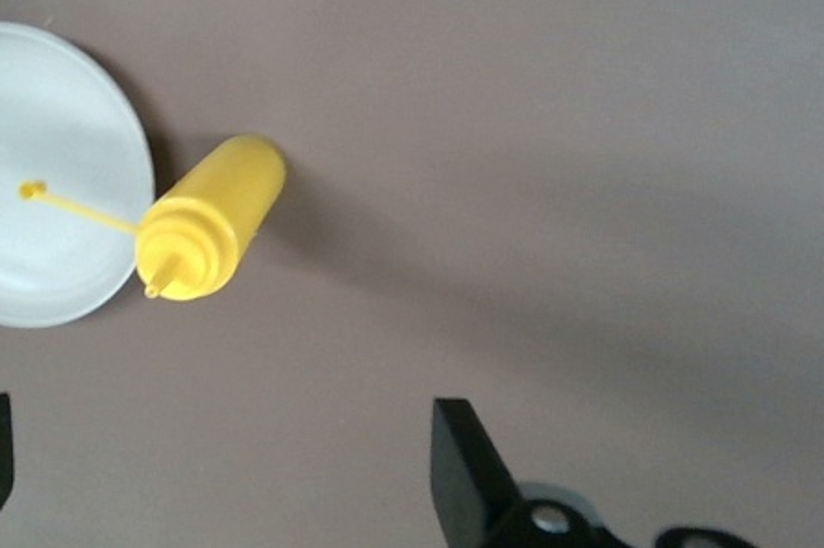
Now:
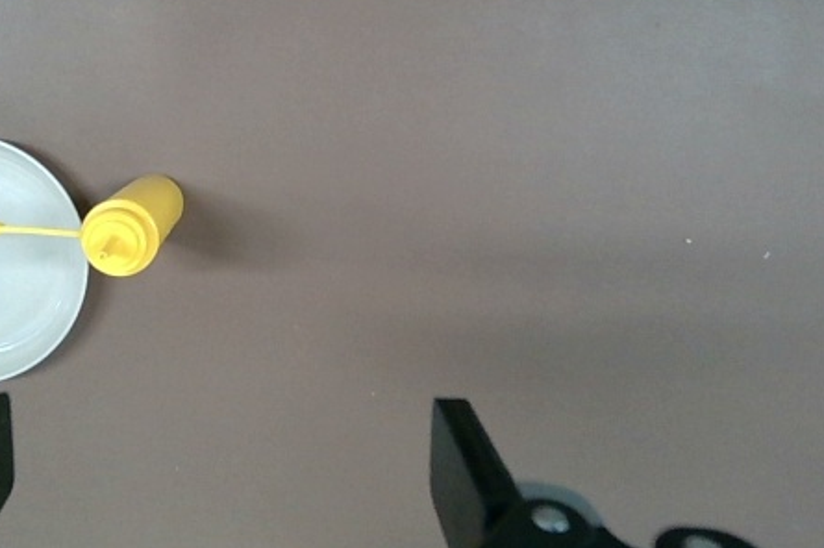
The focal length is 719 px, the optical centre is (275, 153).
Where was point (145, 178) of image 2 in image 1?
[243, 142]
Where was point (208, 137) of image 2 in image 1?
[336, 108]
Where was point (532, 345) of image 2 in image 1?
[676, 473]
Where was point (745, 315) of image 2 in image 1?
out of view
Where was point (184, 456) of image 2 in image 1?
[214, 458]
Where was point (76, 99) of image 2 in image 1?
[182, 17]
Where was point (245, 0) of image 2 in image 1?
out of view
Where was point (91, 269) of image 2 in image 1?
hidden
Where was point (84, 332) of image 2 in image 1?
[132, 294]
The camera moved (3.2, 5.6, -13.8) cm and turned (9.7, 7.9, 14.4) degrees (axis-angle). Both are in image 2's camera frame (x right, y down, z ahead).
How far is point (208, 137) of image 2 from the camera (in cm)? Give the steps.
Match in image 1: (336, 108)
Lens distortion: small
Corrected for the turn = (336, 108) rotated by (-9.7, -7.9, -14.4) degrees = (240, 228)
Shift in y = 228 - 137 = 91 px
Pixels from centre = 228 - 153 = 75 px
Depth = (focal length * move down - pixels from centre * move ahead) / shift = (719 * 5.6 - 75 * (-13.8)) / 91 = (4026.4 - (-1035)) / 91 = 5061.4 / 91 = 55.6 cm
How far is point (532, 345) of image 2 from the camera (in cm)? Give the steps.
Match in image 1: (676, 473)
Lens distortion: small
Corrected for the turn = (676, 473) rotated by (-9.7, -7.9, -14.4) degrees = (661, 497)
Shift in y = 497 - 345 = 152 px
Pixels from centre = 497 - 153 = 344 px
Depth = (focal length * move down - pixels from centre * move ahead) / shift = (719 * 5.6 - 344 * (-13.8)) / 152 = (4026.4 - (-4747.2)) / 152 = 8773.6 / 152 = 57.7 cm
